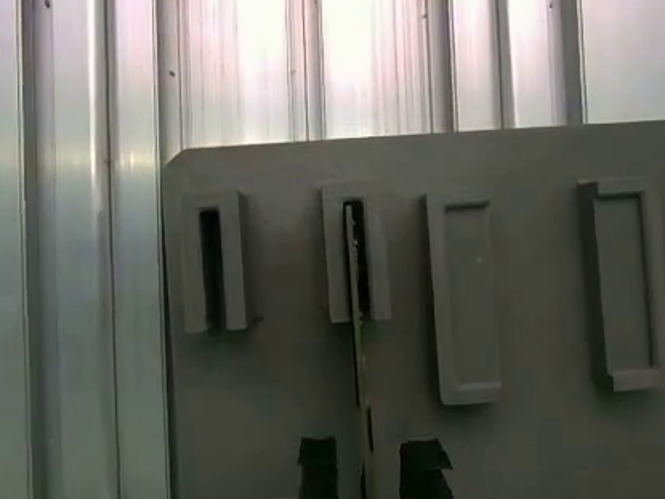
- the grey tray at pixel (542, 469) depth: 0.184 m
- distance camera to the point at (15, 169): 0.186 m
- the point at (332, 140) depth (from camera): 0.182 m
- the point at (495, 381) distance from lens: 0.175 m
